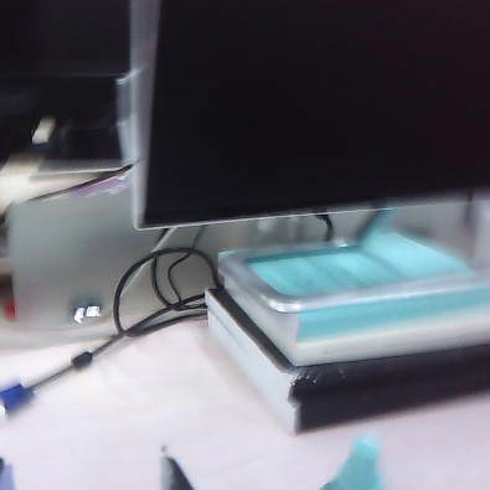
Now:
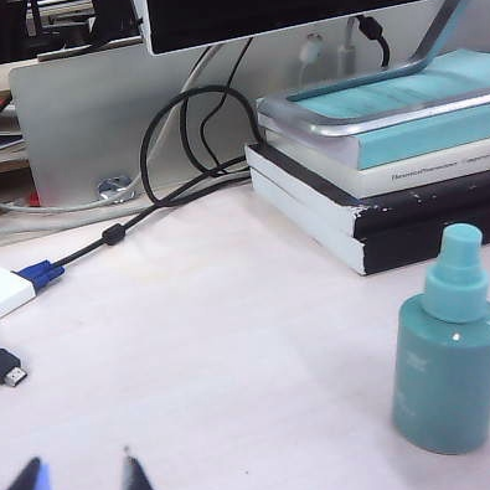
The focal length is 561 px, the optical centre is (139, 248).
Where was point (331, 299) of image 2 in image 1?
[267, 456]
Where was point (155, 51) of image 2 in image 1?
[141, 226]
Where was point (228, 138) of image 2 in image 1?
[191, 278]
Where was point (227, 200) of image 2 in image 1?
[185, 335]
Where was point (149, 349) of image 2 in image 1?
out of view
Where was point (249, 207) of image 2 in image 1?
[204, 347]
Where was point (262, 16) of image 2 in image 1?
[229, 209]
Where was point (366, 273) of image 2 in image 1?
[296, 433]
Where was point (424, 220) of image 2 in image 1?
[347, 391]
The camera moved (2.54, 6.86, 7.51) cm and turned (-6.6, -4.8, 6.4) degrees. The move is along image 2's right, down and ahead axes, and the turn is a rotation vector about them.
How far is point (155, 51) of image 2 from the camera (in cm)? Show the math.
Match in image 1: (141, 226)
Lens distortion: small
Without the rotation = (141, 226) rotated by (6.6, 4.8, -6.4) degrees = (182, 158)
Disparity in y = 158 − 51 = 107 px
Pixels from centre = 158 − 248 = -90 px
Depth = (focal length × move down − pixels from centre × move ahead) ÷ disparity = (561 × 6.86 − (-90) × 7.51) ÷ 107 = (3848.46 − (-675.9)) ÷ 107 = 4524.36 ÷ 107 = 42.3 cm
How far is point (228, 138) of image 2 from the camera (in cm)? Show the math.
Match in image 1: (191, 278)
Lens distortion: small
Without the rotation = (191, 278) rotated by (6.6, 4.8, -6.4) degrees = (238, 205)
Disparity in y = 205 − 138 = 67 px
Pixels from centre = 205 − 248 = -43 px
Depth = (focal length × move down − pixels from centre × move ahead) ÷ disparity = (561 × 6.86 − (-43) × 7.51) ÷ 67 = (3848.46 − (-322.93)) ÷ 67 = 4171.39 ÷ 67 = 62.3 cm
